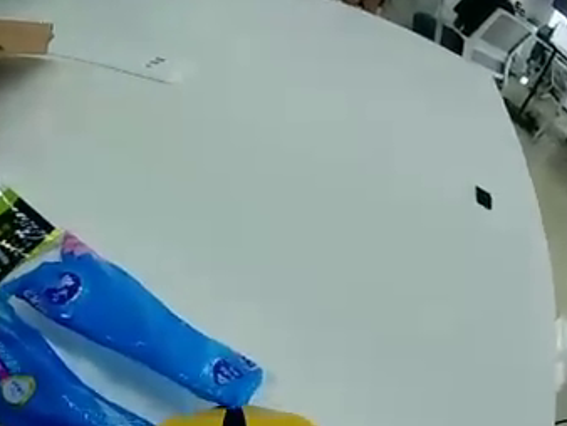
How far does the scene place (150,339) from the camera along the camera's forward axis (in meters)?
0.121

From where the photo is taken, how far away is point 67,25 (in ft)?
1.379

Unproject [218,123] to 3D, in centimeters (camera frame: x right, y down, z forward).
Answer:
(-5.5, -8.0, 30.3)

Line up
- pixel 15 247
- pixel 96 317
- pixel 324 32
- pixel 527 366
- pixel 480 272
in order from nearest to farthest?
pixel 96 317
pixel 15 247
pixel 527 366
pixel 480 272
pixel 324 32

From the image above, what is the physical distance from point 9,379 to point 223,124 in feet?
0.841

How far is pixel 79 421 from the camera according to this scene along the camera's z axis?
95mm

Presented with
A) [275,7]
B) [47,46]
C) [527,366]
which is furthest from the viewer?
[275,7]

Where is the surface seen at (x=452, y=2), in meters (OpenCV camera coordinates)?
(1.349, -1.641, 2.158)

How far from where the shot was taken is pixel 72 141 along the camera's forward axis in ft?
0.830

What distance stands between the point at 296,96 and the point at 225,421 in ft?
1.085

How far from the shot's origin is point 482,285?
25.2 cm

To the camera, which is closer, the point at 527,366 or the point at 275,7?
the point at 527,366

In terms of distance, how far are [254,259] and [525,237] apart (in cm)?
29.5

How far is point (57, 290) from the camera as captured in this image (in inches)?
4.92

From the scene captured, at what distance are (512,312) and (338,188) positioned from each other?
0.182 metres

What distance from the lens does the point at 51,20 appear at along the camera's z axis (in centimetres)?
43.7

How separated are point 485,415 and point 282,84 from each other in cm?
36.1

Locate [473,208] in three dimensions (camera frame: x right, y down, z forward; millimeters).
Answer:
(189, -9, 315)

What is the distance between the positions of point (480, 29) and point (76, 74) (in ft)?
7.737

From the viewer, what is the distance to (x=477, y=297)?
0.795 feet

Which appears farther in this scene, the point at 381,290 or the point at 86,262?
the point at 381,290

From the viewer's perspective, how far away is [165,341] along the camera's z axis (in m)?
0.122

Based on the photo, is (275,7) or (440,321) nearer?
(440,321)
